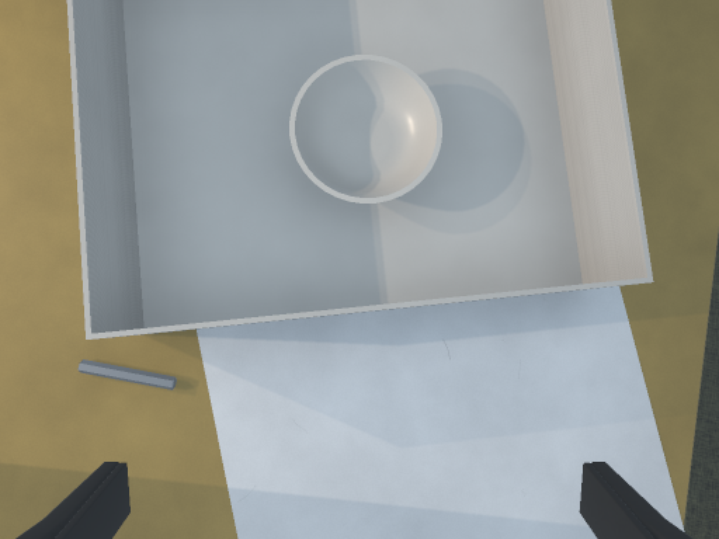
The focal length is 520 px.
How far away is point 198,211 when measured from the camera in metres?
0.30

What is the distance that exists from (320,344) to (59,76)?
0.714ft

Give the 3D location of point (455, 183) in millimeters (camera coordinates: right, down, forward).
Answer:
(56, -51, 304)

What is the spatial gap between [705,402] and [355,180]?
1.23m

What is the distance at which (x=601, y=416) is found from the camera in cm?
29.9

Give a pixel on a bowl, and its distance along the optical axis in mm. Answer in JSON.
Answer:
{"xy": [365, 128], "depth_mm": 300}

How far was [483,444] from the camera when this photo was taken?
0.966ft

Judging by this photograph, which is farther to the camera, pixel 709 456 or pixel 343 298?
pixel 709 456

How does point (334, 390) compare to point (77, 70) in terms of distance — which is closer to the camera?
point (77, 70)

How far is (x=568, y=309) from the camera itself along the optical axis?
30.4 cm

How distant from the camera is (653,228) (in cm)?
31.1

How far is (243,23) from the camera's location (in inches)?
12.09

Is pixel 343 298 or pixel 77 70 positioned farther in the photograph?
pixel 343 298

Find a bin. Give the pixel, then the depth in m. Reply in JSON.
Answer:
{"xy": [278, 243], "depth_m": 0.296}

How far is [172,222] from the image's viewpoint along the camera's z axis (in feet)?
0.97

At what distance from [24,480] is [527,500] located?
277 mm

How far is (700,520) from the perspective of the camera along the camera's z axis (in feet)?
3.78

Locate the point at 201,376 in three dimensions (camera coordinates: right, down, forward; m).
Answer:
(-0.088, 0.060, 0.291)

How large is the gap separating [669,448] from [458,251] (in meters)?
0.17
